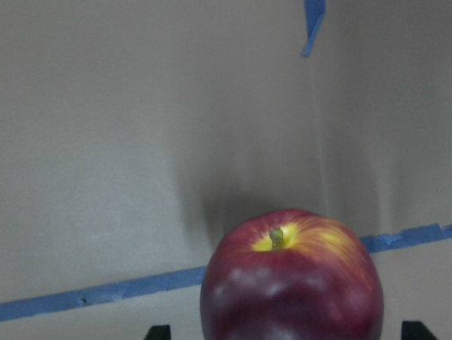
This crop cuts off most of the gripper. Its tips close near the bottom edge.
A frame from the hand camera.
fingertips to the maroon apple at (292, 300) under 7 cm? yes
